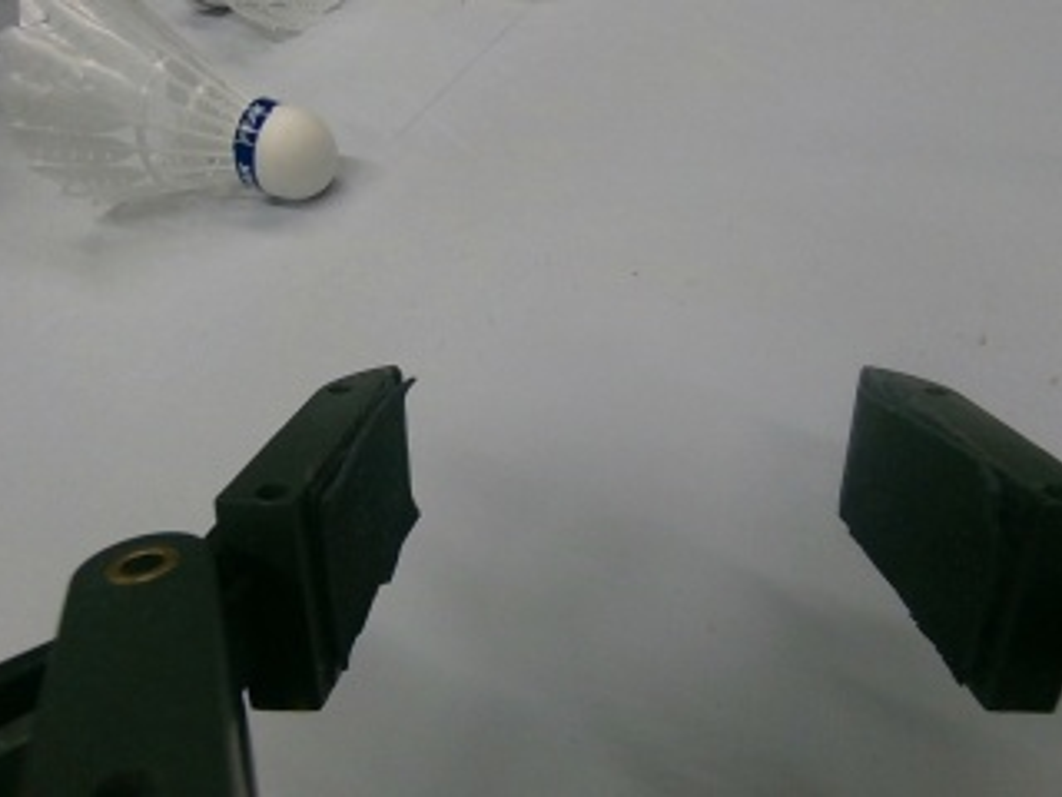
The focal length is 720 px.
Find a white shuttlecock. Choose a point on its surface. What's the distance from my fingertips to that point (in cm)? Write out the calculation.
Where the fingertips would meet: pixel (626, 440), depth ≈ 11.2 cm
White shuttlecock: pixel (137, 127), depth ≈ 19.3 cm
Forward = object depth − fingertip depth = 19.3 − 11.2 = 8.1 cm
Right of the fingertips ≈ -12.5 cm
Down from the fingertips ≈ -8.0 cm
Distance = √(forward² + right² + down²) = √(8.1² + (-12.5)² + (-8.0)²) = 16.9 cm
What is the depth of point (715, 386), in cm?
14.5
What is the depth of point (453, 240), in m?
0.19
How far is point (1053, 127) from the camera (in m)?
0.18
